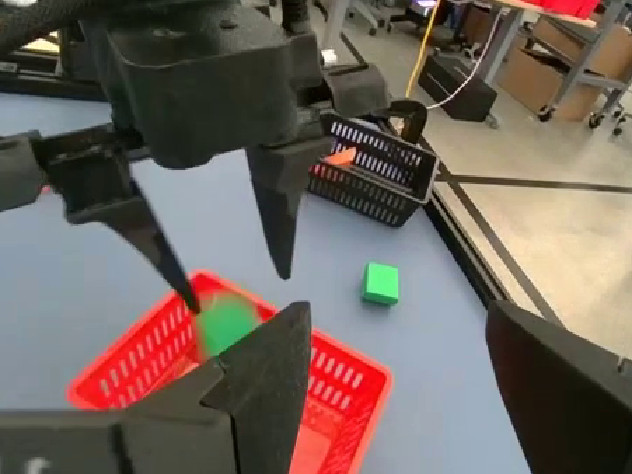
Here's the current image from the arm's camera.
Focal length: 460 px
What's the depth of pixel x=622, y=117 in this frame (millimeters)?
around 3334 millimeters
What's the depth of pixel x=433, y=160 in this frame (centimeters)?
around 51.3 centimeters
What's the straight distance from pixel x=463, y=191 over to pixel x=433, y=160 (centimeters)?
around 177.8 centimeters
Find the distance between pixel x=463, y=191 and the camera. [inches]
around 86.0 inches
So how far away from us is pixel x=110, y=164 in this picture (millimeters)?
around 183 millimeters
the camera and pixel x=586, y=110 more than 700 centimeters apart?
no
